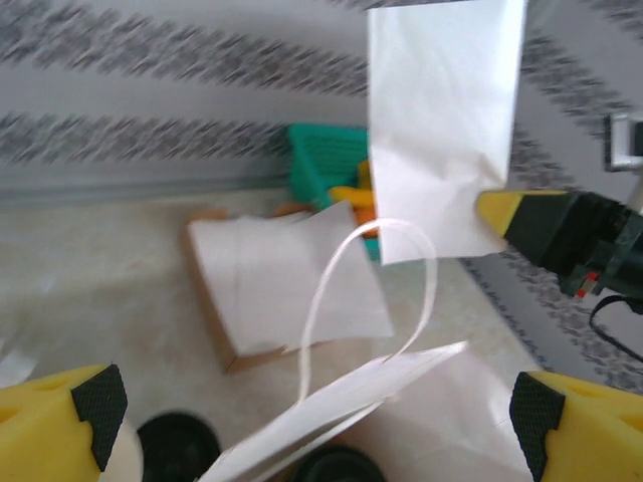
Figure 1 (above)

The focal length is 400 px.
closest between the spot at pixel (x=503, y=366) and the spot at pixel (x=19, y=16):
the spot at pixel (x=19, y=16)
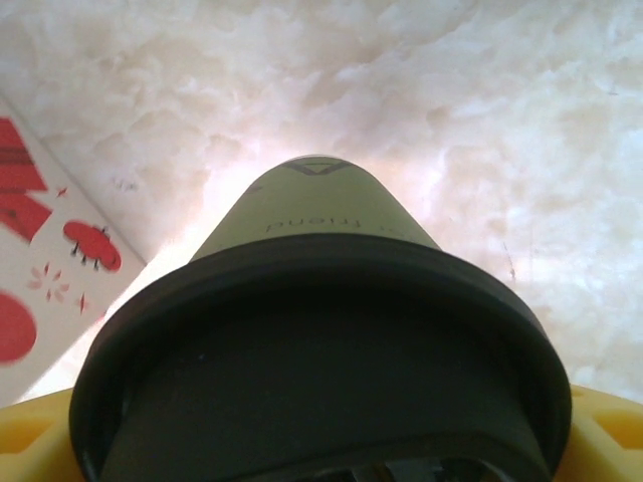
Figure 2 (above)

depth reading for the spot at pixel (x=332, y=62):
21 centimeters
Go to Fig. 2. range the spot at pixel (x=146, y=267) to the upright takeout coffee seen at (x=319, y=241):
23 centimeters
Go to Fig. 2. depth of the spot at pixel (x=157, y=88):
22 centimeters
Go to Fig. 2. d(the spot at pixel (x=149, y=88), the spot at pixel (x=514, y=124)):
21 centimeters
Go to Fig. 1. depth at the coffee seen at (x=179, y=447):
38 centimeters
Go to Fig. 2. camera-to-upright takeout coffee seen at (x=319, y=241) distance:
6 centimeters
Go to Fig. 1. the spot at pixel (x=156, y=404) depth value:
42 centimeters
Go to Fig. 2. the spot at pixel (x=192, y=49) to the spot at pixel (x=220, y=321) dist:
20 centimeters
